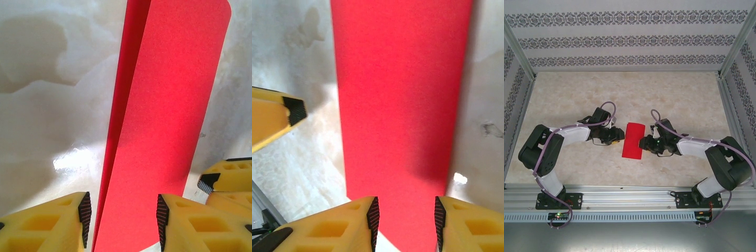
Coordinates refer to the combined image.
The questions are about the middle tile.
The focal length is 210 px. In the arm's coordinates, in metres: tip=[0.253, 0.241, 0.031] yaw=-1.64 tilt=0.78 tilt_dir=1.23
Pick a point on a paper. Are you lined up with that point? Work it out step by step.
Paper: pixel (400, 94)
Where the gripper would land, going straight down: (436, 186)
Offset right in the picture ≈ -0.024 m
Offset up in the picture ≈ 0.046 m
Picture right, in the arm's axes = (cos(yaw), sin(yaw)) = (cos(-1.64), sin(-1.64)) = (-0.069, -0.998)
Picture up, in the arm's axes = (-sin(yaw), cos(yaw)) = (0.998, -0.069)
Move = offset right * picture right + offset up * picture up = -0.024 * (-0.069, -0.998) + 0.046 * (0.998, -0.069) = (0.048, 0.021) m
Goal = tip + move = (0.253, 0.241) + (0.048, 0.021) = (0.301, 0.262) m
Distance to move = sqrt(0.048^2 + 0.021^2) = 0.052 m
Lined up (within 0.02 m)? 0.052 >= 0.02, so no
